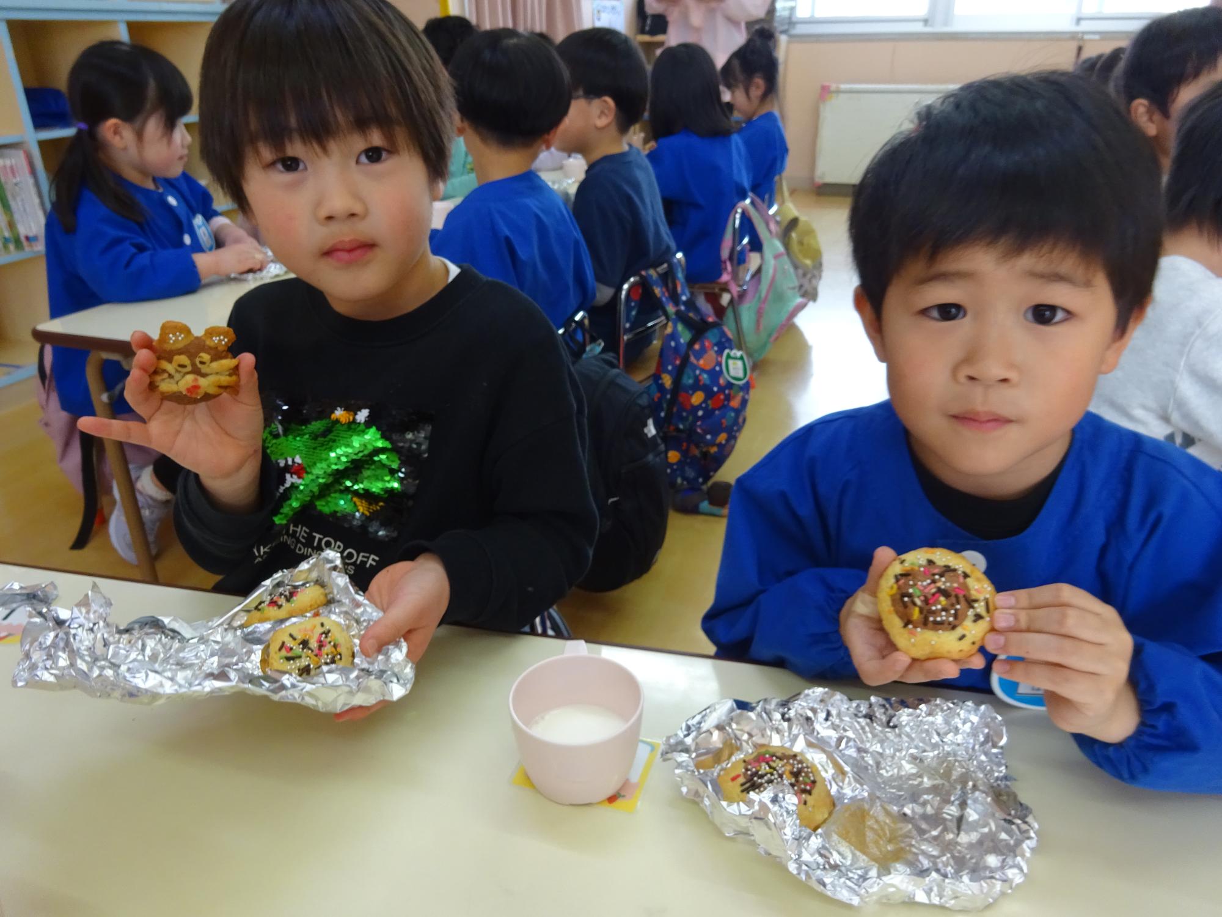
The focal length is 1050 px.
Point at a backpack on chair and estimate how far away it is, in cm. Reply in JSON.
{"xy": [619, 467], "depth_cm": 128.3}
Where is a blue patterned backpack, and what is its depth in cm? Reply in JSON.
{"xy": [696, 385], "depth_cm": 169.3}
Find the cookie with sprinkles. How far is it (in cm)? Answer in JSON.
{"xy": [778, 773], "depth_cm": 54.0}
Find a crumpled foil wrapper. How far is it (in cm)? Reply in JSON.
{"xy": [206, 650], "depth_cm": 58.8}
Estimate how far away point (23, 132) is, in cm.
194.8
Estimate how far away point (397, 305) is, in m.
0.774
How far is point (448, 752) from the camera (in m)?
0.581
